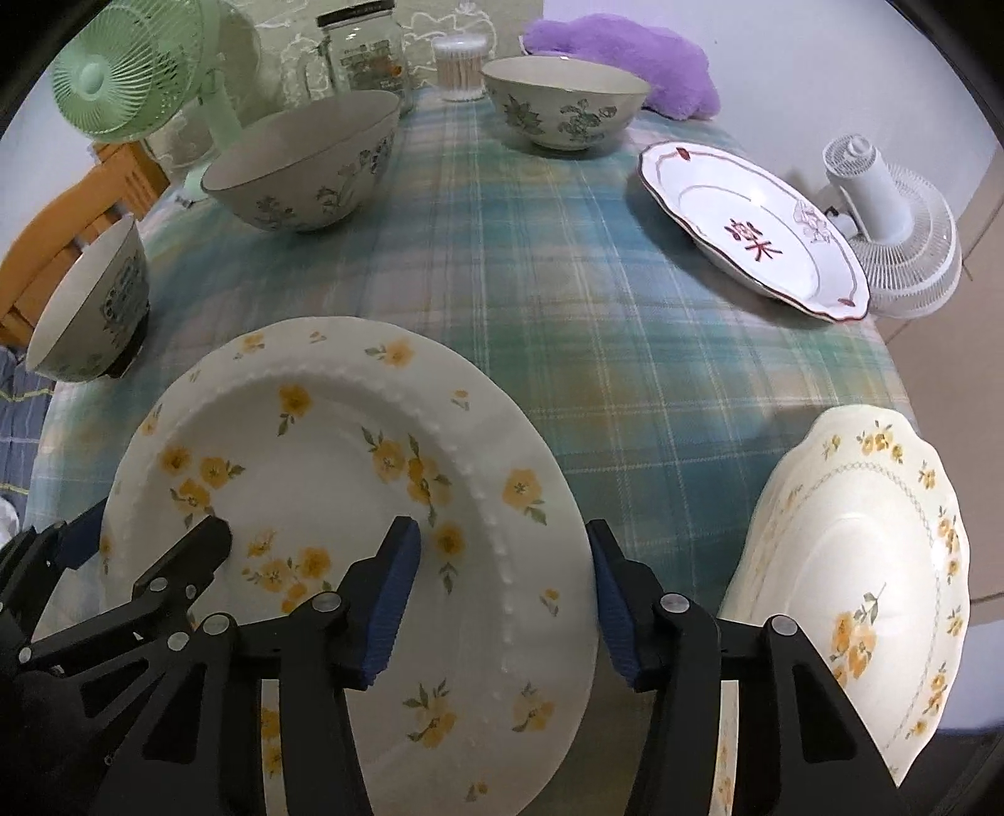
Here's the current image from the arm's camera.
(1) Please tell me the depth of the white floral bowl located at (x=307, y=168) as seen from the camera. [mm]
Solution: ~134 millimeters
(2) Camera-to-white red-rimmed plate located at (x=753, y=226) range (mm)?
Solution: ~202 millimeters
